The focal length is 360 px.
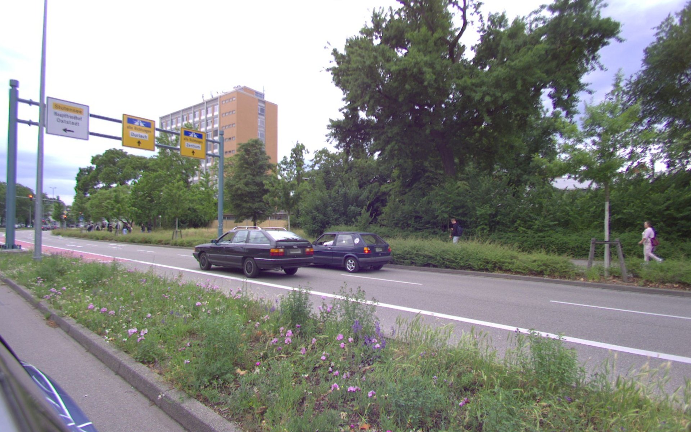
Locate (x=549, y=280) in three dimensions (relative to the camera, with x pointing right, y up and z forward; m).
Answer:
(6.01, -1.85, 10.33)

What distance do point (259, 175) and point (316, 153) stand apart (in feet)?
27.2

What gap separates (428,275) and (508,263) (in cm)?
257

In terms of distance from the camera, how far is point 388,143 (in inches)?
861

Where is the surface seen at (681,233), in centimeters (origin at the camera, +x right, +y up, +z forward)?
(1320, -72, 1387)

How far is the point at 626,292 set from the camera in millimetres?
8891

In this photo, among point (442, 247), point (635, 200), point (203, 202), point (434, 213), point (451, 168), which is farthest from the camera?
point (203, 202)

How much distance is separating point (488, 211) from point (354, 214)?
14.0 meters

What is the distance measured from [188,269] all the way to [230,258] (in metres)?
2.79

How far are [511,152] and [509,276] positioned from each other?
1725cm

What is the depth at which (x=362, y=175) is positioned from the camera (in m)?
40.5

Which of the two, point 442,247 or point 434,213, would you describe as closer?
point 442,247

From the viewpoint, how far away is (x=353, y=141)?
2456cm

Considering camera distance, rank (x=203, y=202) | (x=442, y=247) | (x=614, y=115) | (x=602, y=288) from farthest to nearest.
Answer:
(x=203, y=202) → (x=442, y=247) → (x=614, y=115) → (x=602, y=288)

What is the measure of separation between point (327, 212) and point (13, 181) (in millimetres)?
19470

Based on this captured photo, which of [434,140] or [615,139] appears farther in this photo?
[434,140]

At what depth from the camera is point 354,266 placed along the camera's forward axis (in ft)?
39.5

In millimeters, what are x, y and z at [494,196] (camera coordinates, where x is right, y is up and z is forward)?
(8490, 983, 19741)

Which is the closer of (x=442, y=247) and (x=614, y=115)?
(x=614, y=115)

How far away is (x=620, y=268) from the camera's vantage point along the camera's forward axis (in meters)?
10.1

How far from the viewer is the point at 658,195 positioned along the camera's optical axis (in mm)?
14716

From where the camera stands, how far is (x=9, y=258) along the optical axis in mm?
13978

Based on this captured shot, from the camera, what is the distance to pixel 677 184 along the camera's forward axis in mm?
16586
